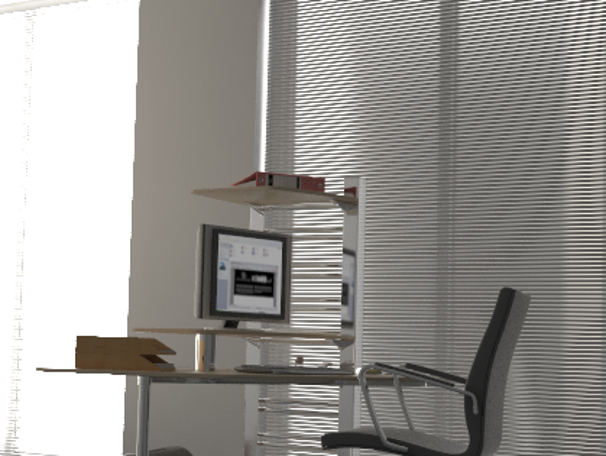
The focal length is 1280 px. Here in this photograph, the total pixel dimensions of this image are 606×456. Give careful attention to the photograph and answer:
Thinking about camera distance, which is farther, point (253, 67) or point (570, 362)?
point (253, 67)

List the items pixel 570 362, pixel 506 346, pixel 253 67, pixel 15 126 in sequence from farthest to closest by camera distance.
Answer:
pixel 15 126
pixel 253 67
pixel 570 362
pixel 506 346

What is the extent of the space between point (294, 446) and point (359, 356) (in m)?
0.49

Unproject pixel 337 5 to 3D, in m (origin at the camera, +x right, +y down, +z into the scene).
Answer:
(0.18, -1.15, 6.69)

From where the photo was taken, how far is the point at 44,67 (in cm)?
770

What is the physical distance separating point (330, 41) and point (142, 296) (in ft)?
5.67

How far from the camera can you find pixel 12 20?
7.96 metres

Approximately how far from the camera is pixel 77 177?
761cm

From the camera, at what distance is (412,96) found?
253 inches

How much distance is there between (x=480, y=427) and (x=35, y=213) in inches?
166

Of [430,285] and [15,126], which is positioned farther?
[15,126]

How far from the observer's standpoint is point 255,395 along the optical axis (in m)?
5.63

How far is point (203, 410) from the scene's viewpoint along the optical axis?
678cm

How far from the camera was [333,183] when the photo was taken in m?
6.61

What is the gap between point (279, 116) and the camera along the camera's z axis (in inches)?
268

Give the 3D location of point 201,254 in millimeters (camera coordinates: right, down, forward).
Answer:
(-401, 103, 5049)

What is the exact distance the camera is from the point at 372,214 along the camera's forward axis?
6470 mm

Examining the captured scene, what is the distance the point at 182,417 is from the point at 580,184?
243 cm

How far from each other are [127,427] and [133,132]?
1.71 m

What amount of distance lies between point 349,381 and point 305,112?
2172 millimetres

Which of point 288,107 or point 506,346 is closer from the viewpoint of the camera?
point 506,346

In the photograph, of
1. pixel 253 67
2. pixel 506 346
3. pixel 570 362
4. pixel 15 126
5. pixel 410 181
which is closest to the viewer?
pixel 506 346

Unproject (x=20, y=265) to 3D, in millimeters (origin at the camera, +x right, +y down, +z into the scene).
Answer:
(-1687, 225, 7597)
